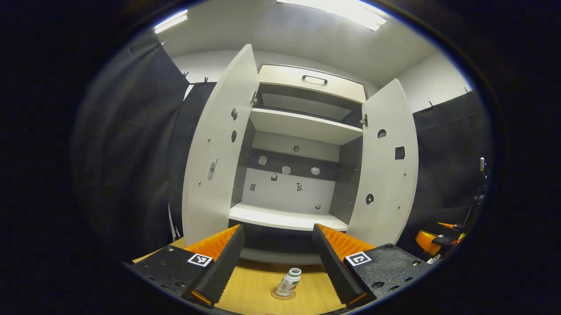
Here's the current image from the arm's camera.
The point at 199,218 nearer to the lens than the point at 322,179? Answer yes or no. yes
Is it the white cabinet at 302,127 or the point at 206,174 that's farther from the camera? the white cabinet at 302,127
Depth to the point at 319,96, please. about 538 mm
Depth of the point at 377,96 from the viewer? about 390 mm
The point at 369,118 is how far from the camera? about 455 mm
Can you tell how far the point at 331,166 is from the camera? about 746 mm
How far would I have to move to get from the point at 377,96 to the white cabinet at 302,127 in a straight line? about 364 mm
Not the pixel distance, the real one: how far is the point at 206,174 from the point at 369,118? about 593 mm
